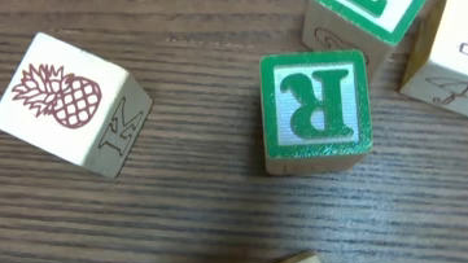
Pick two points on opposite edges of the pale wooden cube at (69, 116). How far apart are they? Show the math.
Physical size ≈ 3.0 cm
Edge pixels: (51, 154), (97, 58)
Size in the image = √((97 − 51)² + (154 − 58)²) = 106 px
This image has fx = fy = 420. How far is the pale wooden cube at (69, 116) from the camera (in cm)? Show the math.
Depth = focal length × physical size ÷ size in the image = 420 × 3.0 ÷ 106 = 11.9 cm
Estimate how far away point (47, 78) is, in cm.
11.8
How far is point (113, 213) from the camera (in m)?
0.146
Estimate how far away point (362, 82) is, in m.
0.116
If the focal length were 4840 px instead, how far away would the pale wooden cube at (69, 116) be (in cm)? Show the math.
Depth = focal length × physical size ÷ size in the image = 4840 × 3.0 ÷ 106 = 137.0 cm
